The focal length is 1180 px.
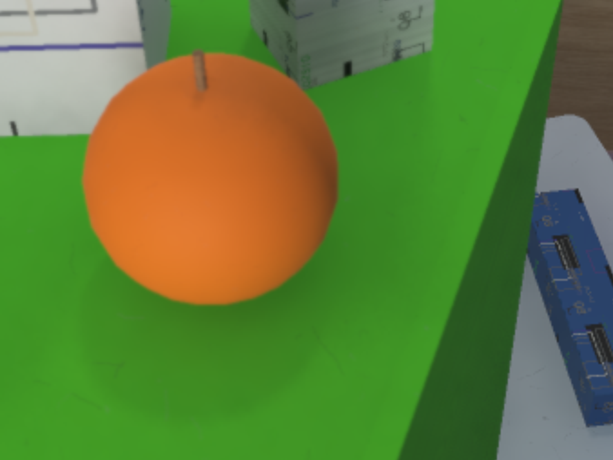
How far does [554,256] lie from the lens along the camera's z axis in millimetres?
911

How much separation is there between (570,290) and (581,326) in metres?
0.035

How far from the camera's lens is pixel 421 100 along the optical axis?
354 mm

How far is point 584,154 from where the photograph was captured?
104.6 centimetres

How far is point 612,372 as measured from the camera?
0.834 meters

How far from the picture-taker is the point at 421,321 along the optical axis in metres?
0.294

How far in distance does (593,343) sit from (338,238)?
57.8cm

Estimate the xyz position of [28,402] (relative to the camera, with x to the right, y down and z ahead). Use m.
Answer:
(-0.065, 0.041, 0.282)

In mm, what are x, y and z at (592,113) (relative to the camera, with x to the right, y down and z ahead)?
(351, -144, 1443)

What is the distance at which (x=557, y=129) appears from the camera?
1071 millimetres

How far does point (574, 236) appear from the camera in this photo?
36.43 inches

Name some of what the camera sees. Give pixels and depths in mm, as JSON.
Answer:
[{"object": "box", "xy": [588, 314], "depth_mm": 871}]

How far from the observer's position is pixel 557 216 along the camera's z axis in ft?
3.087
